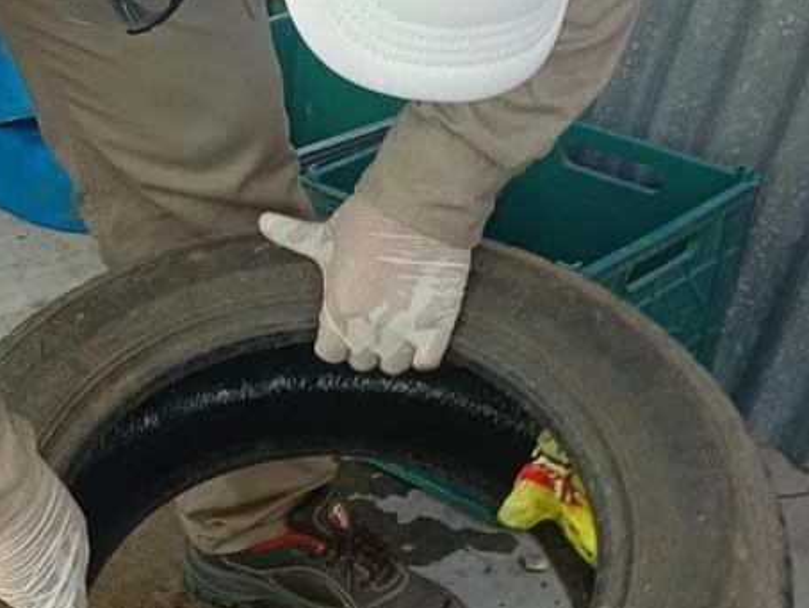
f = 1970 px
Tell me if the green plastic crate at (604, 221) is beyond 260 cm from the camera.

no

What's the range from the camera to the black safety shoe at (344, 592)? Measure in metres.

1.620 m

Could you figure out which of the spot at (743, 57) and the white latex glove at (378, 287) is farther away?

the spot at (743, 57)

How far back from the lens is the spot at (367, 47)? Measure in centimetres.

107.6 cm

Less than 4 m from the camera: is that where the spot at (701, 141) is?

yes

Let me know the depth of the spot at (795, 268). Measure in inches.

69.8 in

